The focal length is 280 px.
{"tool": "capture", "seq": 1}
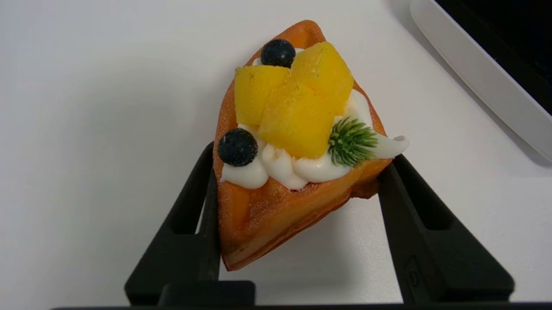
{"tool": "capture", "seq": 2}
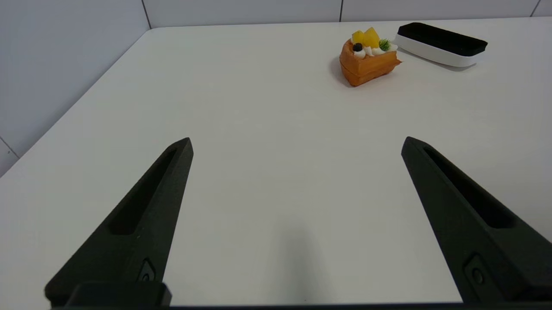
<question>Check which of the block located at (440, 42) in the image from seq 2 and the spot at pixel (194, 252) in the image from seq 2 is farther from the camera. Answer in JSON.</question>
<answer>{"estimate": "block located at (440, 42) in the image from seq 2"}</answer>
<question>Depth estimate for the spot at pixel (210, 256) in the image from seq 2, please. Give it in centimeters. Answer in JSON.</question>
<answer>{"estimate_cm": 19.7}</answer>
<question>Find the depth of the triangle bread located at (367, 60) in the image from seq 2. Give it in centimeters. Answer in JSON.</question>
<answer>{"estimate_cm": 35.8}</answer>
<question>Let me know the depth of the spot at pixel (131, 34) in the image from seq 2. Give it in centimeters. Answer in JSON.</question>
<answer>{"estimate_cm": 51.6}</answer>
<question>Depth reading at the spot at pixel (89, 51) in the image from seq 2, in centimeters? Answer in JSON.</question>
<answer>{"estimate_cm": 40.3}</answer>
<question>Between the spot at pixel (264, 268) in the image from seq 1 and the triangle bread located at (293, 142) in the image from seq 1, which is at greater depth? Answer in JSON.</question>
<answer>{"estimate": "spot at pixel (264, 268) in the image from seq 1"}</answer>
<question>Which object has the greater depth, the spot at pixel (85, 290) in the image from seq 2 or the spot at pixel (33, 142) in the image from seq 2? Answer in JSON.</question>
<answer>{"estimate": "spot at pixel (33, 142) in the image from seq 2"}</answer>
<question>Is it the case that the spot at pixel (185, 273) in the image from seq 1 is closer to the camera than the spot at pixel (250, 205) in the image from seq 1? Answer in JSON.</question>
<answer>{"estimate": true}</answer>
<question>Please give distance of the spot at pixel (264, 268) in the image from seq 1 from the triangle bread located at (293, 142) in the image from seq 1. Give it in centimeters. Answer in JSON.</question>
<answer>{"estimate_cm": 7.6}</answer>
